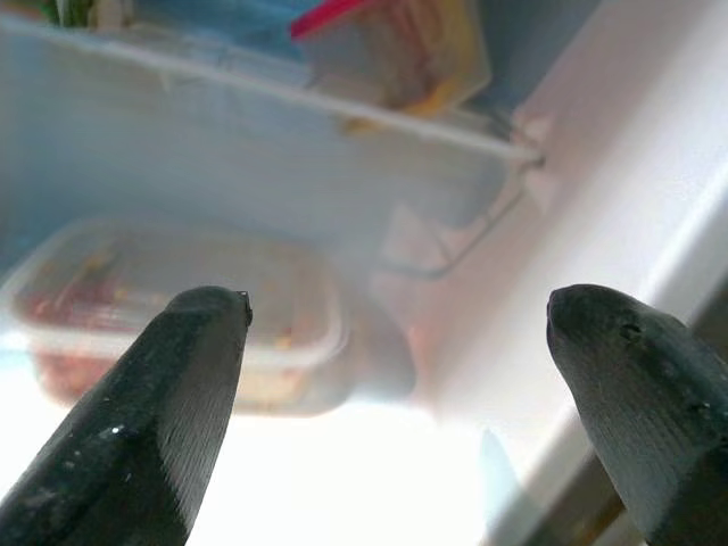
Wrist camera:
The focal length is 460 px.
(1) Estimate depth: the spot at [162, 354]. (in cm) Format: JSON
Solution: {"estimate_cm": 6.8}
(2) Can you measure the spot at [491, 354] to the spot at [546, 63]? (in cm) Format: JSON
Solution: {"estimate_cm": 15.7}
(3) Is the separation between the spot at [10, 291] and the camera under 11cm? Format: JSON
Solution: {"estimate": false}
